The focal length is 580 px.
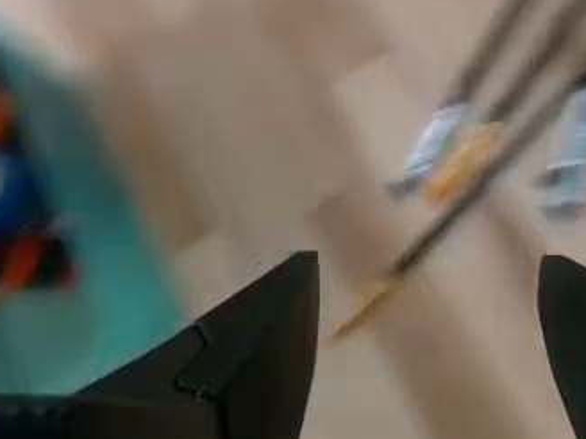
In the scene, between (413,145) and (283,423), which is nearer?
(283,423)

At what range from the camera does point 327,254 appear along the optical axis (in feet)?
0.948

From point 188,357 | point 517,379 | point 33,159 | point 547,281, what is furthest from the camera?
point 33,159

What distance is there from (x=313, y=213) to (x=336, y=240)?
0.061ft

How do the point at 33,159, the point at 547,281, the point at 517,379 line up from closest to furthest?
the point at 547,281
the point at 517,379
the point at 33,159

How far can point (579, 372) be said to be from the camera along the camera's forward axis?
85 mm

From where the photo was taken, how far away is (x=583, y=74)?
251 millimetres

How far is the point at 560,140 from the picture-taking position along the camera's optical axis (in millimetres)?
252

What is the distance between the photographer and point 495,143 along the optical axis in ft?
0.864

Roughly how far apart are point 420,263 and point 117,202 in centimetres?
15.5

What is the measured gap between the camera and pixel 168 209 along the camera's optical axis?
327 millimetres

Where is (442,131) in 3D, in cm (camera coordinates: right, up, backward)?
(7.3, 4.3, -27.3)

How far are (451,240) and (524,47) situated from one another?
0.101m

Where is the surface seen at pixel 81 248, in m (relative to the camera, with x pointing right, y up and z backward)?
(-0.087, -0.012, -0.259)

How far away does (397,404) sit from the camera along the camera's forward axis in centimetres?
26.5

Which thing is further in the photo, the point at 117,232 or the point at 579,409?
the point at 117,232

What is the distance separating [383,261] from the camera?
0.277 m

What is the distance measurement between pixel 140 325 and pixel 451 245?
16.9 cm

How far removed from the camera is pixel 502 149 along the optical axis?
26.2cm

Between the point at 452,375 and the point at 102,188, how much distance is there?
0.191 m

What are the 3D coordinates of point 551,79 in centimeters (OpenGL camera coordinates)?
(12.2, 6.6, -25.7)

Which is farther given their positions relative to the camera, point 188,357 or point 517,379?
point 517,379

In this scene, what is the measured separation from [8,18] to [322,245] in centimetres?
26.4
